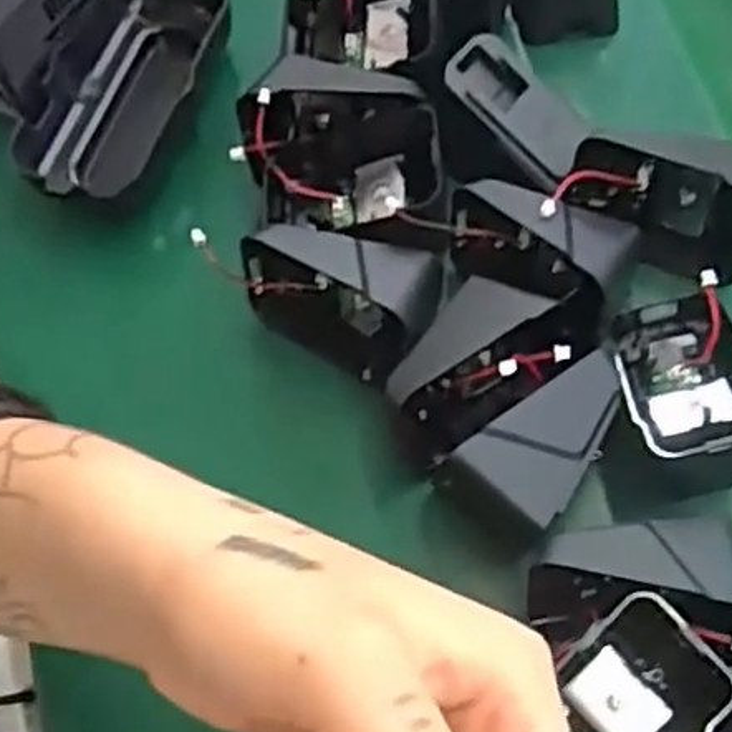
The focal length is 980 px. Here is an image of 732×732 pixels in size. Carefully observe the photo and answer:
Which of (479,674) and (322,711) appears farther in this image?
(479,674)

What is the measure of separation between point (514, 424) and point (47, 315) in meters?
0.20

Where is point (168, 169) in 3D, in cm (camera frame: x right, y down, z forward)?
(-7.4, -7.3, 41.9)

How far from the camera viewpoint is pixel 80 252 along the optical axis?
1.385 feet

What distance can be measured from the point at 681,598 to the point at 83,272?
26.9 centimetres

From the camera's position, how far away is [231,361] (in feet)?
1.28

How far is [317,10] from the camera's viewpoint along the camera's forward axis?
0.43 meters

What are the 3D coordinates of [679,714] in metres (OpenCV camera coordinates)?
(0.090, 0.100, 0.261)

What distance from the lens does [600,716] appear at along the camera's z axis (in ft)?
0.87

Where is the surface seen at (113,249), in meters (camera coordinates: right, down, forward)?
(-0.096, -0.042, 0.418)

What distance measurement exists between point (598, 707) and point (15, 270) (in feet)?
0.95

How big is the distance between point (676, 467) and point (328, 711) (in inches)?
7.94

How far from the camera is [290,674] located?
0.17 metres

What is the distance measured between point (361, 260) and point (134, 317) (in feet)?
0.33

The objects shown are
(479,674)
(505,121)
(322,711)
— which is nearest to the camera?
(322,711)

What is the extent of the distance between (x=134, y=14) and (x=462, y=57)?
0.15 m

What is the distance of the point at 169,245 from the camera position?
0.41 m

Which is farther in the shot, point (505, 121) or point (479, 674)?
point (505, 121)

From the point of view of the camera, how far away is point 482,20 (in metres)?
0.39

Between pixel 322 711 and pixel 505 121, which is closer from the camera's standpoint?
pixel 322 711

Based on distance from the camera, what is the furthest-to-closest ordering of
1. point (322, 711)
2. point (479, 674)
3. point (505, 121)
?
1. point (505, 121)
2. point (479, 674)
3. point (322, 711)

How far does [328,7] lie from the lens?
43.2 cm

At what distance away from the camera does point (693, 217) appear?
36.9 centimetres
